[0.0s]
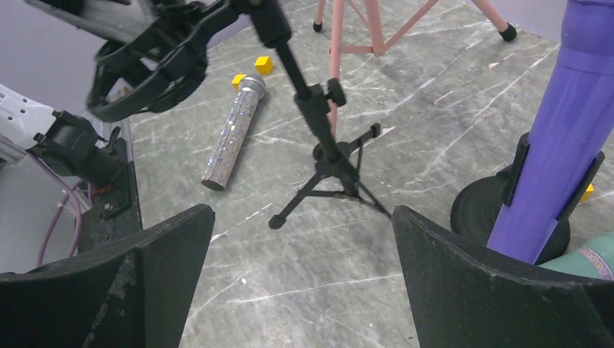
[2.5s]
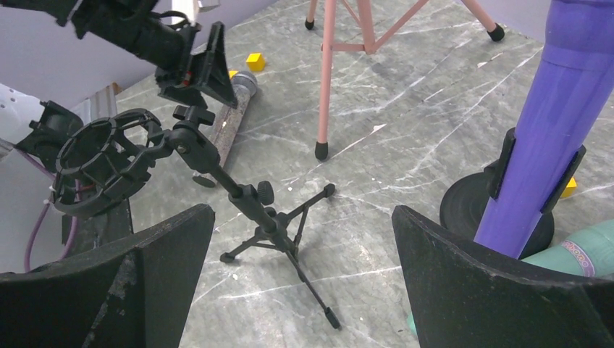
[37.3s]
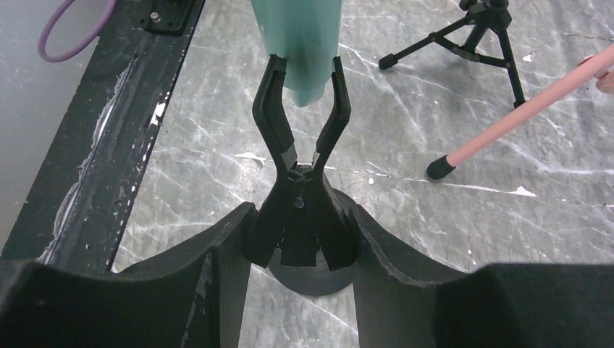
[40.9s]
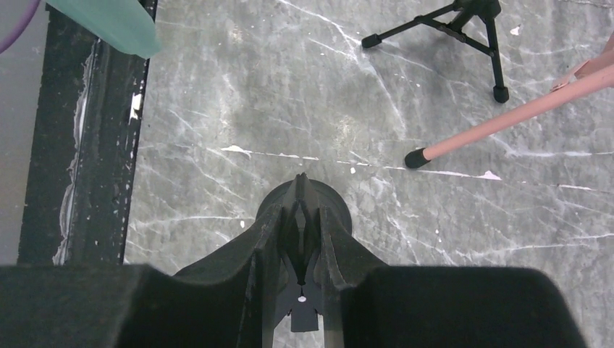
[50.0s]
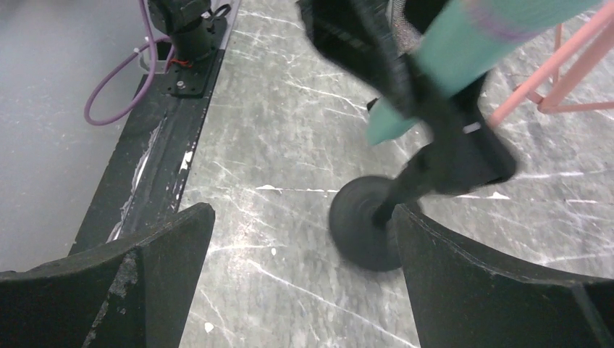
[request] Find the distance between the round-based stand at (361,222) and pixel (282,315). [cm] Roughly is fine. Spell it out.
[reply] fourteen centimetres
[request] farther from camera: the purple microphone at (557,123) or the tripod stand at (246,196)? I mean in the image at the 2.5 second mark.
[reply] the tripod stand
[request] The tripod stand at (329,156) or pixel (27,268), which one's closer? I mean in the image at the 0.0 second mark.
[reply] the tripod stand at (329,156)
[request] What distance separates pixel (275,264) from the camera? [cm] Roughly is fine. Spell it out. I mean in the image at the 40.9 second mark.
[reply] eight centimetres
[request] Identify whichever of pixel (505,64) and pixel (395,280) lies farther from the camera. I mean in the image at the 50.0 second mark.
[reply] pixel (505,64)
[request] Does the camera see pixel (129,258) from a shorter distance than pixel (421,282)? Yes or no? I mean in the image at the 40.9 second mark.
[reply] no
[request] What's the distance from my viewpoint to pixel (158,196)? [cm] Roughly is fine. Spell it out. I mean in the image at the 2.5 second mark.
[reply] fifty-three centimetres
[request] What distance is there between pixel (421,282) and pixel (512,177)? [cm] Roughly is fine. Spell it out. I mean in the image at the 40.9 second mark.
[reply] forty-one centimetres
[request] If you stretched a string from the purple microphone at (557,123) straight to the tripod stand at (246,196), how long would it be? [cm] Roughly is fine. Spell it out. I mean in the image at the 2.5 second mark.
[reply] twenty-one centimetres
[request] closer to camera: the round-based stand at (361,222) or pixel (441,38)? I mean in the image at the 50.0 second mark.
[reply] pixel (441,38)
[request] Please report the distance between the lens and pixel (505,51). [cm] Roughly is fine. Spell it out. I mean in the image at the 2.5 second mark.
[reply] forty-nine centimetres
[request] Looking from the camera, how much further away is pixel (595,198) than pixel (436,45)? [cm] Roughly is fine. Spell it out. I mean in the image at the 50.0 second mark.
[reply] twenty-six centimetres
